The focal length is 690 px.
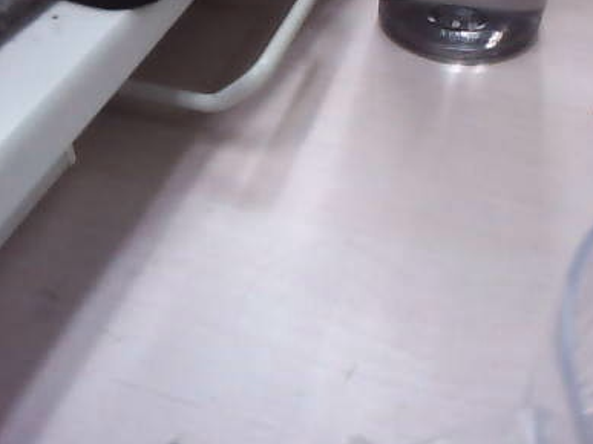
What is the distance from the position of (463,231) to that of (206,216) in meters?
0.08

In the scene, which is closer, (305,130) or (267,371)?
(267,371)

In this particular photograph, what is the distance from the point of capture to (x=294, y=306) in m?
0.20

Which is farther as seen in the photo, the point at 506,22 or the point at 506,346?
the point at 506,22

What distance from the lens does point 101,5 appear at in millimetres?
199

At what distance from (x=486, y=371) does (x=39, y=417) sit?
0.373 feet

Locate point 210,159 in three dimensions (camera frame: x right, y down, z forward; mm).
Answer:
(-30, -22, 244)

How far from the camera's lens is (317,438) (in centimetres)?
17.2

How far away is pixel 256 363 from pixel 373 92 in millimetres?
129

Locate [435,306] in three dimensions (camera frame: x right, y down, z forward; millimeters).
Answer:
(40, 24, 198)

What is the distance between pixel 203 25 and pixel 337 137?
0.301ft

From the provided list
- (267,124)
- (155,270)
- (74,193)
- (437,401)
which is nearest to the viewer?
(437,401)

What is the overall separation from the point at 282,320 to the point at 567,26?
201 mm

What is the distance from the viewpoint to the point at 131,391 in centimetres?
18.2

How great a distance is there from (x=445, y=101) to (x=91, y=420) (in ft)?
0.56

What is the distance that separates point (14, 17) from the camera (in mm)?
190

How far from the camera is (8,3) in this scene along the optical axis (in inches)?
7.34

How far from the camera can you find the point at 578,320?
195mm

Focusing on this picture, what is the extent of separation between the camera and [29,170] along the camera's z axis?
168 mm

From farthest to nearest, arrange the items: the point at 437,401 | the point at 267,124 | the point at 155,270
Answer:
the point at 267,124
the point at 155,270
the point at 437,401

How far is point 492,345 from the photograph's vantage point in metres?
0.19

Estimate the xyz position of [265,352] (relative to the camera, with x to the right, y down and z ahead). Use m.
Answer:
(-0.008, 0.035, 0.189)
